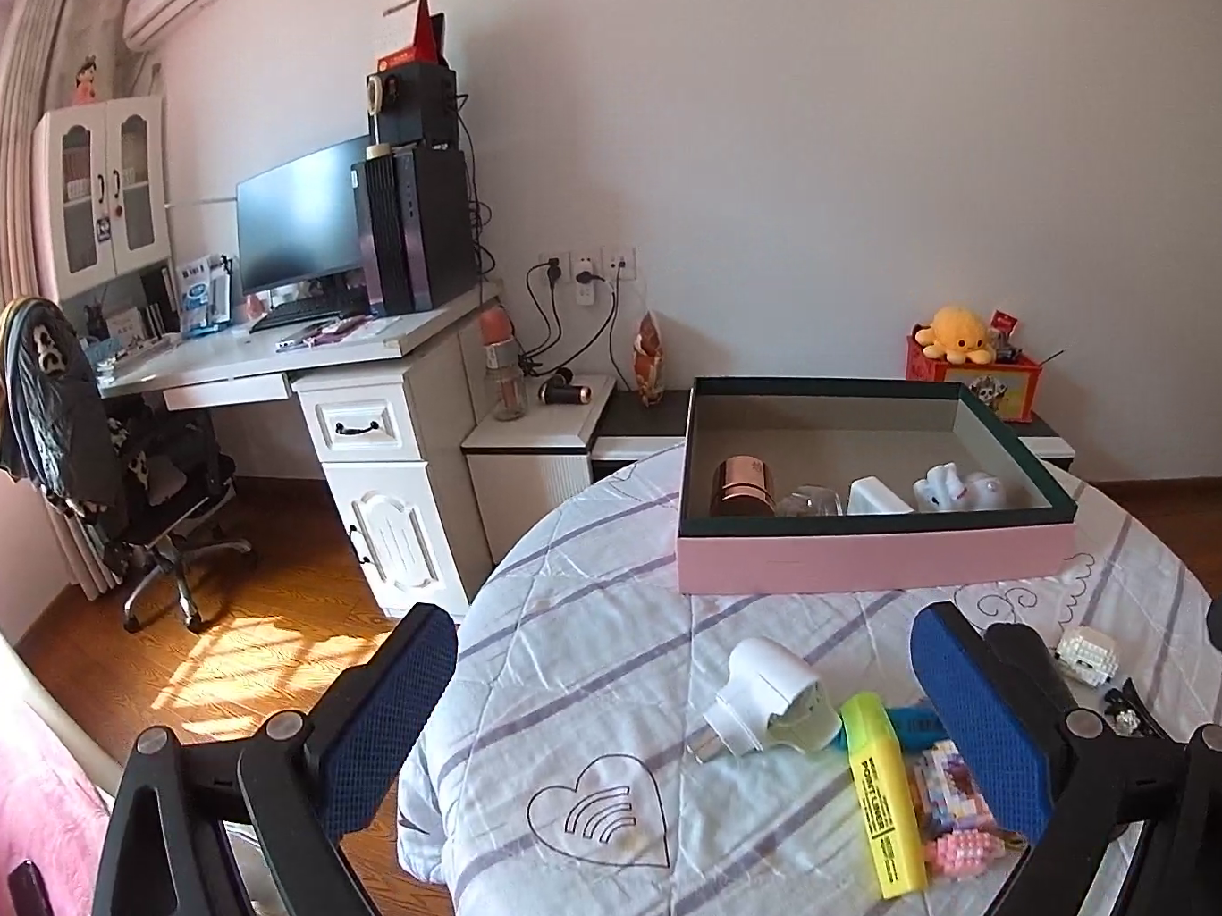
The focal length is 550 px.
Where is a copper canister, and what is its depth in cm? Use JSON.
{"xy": [744, 478], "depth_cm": 38.3}
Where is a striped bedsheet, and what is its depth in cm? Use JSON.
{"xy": [619, 878], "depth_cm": 18.0}
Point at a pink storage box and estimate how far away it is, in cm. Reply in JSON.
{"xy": [813, 430], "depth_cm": 54.3}
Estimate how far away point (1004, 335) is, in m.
1.32
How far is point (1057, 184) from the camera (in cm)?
115.3
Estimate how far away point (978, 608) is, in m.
0.31
